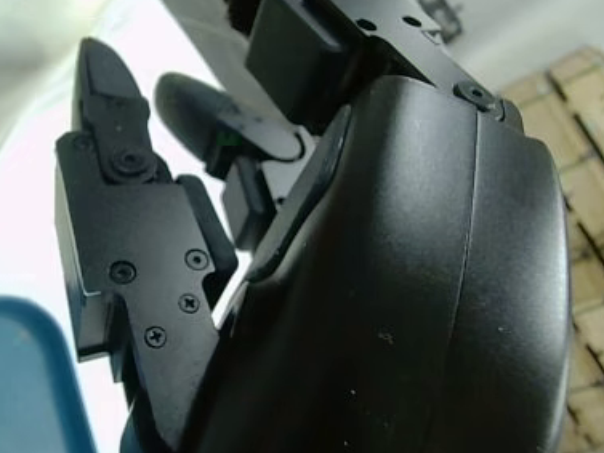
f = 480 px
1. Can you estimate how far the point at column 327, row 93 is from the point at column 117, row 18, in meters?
Estimated: 0.403 m.
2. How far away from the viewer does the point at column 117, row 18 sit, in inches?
I'd estimate 16.6 in.
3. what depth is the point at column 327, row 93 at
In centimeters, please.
Depth: 10.1 cm.
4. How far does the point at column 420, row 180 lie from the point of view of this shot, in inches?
The camera is 2.8 in from the point at column 420, row 180.
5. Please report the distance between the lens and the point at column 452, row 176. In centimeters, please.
Roughly 7.4 cm from the viewpoint.
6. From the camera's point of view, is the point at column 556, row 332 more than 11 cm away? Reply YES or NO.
NO
